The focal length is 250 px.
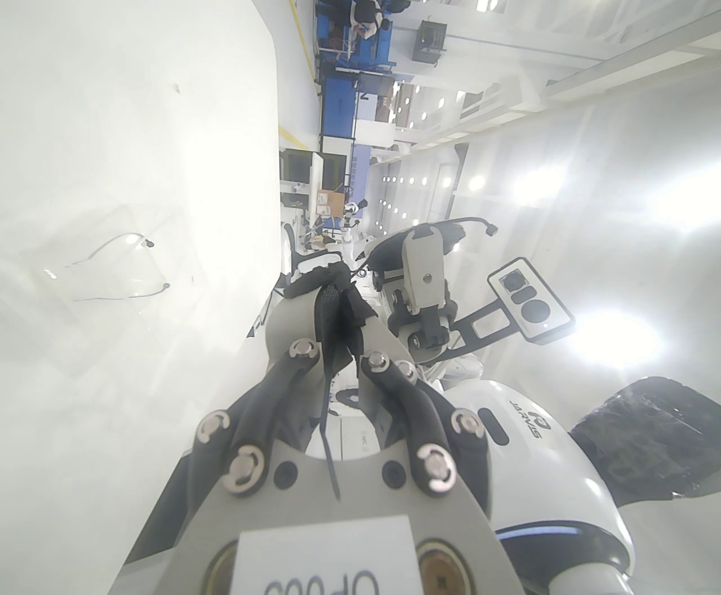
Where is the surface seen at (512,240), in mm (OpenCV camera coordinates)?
(2941, -980, 4468)

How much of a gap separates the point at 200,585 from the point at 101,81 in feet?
0.980

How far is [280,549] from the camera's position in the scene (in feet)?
0.162

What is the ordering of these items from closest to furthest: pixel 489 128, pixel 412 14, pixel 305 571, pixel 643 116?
pixel 305 571
pixel 643 116
pixel 412 14
pixel 489 128

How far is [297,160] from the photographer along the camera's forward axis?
7.918 ft

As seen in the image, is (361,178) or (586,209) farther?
(361,178)

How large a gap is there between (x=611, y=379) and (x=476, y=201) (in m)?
3.684

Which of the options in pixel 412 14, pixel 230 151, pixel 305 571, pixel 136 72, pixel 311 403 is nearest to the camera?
pixel 305 571

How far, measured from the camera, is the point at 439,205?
20.253 feet

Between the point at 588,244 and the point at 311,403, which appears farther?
the point at 588,244

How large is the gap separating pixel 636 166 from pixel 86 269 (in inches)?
198.05

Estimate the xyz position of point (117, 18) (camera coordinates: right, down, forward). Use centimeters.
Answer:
(-18.0, -21.7, 19.7)

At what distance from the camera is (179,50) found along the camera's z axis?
269mm

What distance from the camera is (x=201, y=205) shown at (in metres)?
0.337

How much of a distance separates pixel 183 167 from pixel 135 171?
3.05 inches

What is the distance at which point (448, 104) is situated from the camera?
17.879ft

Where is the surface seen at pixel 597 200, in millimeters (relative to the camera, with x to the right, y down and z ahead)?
(3433, -1296, 3443)

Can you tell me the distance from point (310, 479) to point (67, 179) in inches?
9.57

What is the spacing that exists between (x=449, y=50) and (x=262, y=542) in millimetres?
5926

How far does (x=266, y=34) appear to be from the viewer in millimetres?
513

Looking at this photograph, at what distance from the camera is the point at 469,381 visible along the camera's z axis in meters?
0.575

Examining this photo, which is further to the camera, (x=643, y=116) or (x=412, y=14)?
(x=412, y=14)

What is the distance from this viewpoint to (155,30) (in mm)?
235
